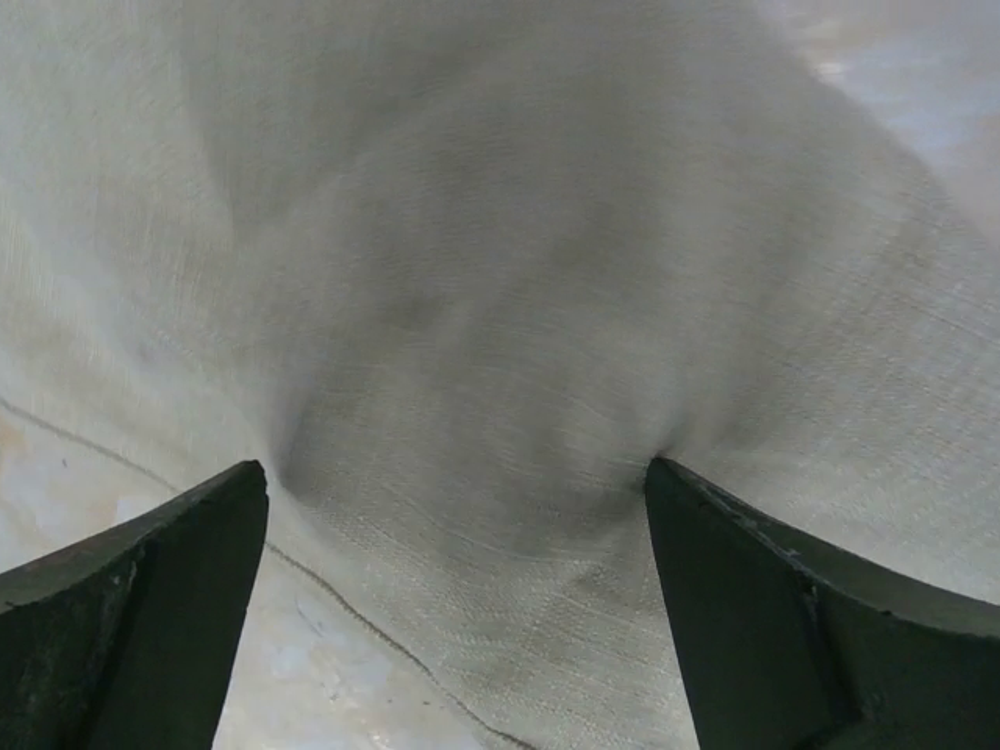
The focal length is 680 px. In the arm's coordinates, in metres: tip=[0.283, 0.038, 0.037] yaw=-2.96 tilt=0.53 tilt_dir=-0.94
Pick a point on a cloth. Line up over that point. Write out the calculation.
Cloth: pixel (447, 253)
Spot straight below the gripper: (477, 431)
Gap right in the picture ≈ -0.007 m
Gap up in the picture ≈ 0.044 m
Picture right, in the arm's axes = (cos(yaw), sin(yaw)) = (cos(-2.96), sin(-2.96)) = (-0.984, -0.181)
Picture up, in the arm's axes = (-sin(yaw), cos(yaw)) = (0.181, -0.984)
Move = gap right × picture right + gap up × picture up = -0.007 × (-0.984, -0.181) + 0.044 × (0.181, -0.984) = (0.015, -0.042) m
Goal = tip + move = (0.283, 0.038) + (0.015, -0.042) = (0.298, -0.004) m
Distance to move = √(0.015² + (-0.042)²) = 0.045 m
Lined up before moving (within 0.02 m)? 0.045 ≥ 0.02, so no
